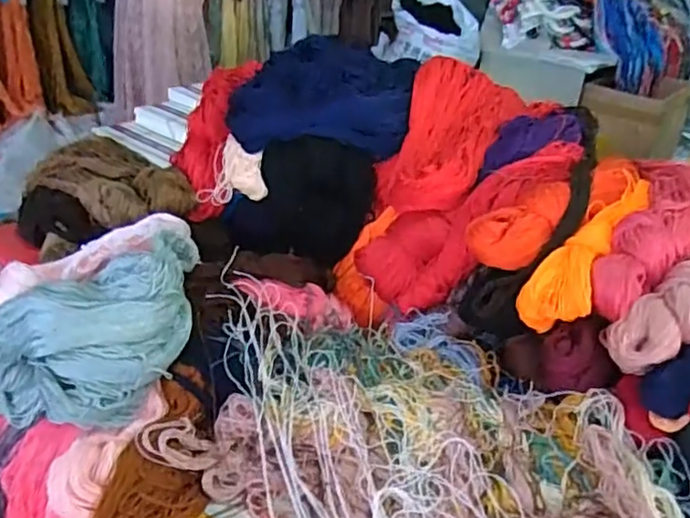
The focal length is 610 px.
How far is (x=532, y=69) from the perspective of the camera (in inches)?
96.22

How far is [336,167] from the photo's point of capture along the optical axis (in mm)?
893

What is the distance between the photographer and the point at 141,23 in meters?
2.087

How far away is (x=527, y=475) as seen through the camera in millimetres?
594

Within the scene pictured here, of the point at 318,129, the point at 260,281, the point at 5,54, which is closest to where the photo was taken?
the point at 260,281

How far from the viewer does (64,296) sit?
25.29 inches

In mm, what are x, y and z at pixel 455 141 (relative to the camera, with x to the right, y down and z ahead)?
(148, -156, 818)

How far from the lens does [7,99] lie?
2.383 meters

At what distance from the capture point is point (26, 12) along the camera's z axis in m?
2.321

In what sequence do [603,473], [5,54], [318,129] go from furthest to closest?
[5,54], [318,129], [603,473]

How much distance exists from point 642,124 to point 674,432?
7.170ft

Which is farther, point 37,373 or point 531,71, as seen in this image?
point 531,71

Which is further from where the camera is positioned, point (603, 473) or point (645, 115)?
point (645, 115)

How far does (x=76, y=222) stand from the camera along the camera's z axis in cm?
96.8

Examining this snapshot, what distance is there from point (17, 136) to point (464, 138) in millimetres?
2049

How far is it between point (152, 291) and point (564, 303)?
42.3 cm

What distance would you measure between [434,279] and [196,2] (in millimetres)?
1747

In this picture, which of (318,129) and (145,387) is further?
(318,129)

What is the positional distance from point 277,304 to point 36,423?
0.940 feet

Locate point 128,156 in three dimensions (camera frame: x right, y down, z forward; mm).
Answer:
(-374, -177, 1061)

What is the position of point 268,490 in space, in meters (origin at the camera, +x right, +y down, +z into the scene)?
(-0.077, 0.233, 0.620)

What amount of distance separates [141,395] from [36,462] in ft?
0.379

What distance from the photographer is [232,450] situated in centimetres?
63.8
